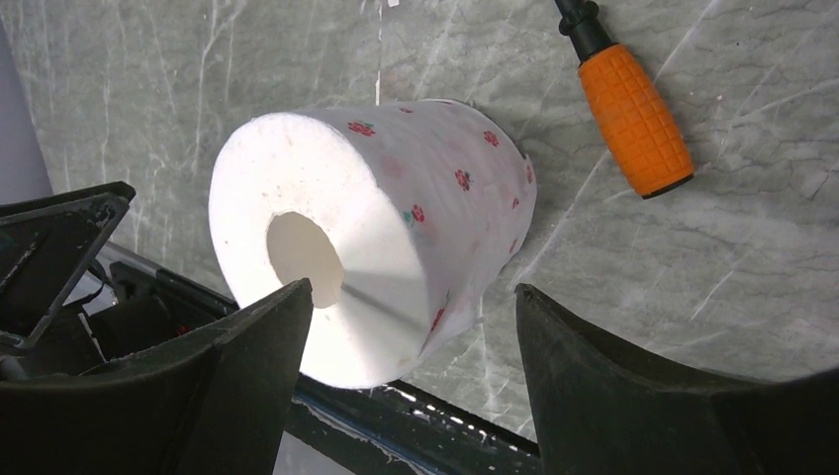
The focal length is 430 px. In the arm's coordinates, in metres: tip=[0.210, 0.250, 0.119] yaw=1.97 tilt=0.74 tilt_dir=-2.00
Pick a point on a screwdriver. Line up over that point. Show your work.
Screwdriver: pixel (633, 119)
Spot straight below the gripper: (410, 289)
Error right in the image ≈ 0.052 m
Error up in the image ≈ 0.054 m
Image right, in the arm's axes = (cos(yaw), sin(yaw)) = (cos(1.97), sin(1.97)) = (-0.389, 0.921)
Image up, in the arm's axes = (-sin(yaw), cos(yaw)) = (-0.921, -0.389)
Move = error right × image right + error up × image up = 0.052 × (-0.389, 0.921) + 0.054 × (-0.921, -0.389) = (-0.070, 0.027) m
Goal = tip + move = (0.210, 0.250) + (-0.070, 0.027) = (0.140, 0.277) m
Distance to move = √((-0.070)² + 0.027²) = 0.075 m
Lined up already (within 0.02 m)? 0.075 ≥ 0.02, so no
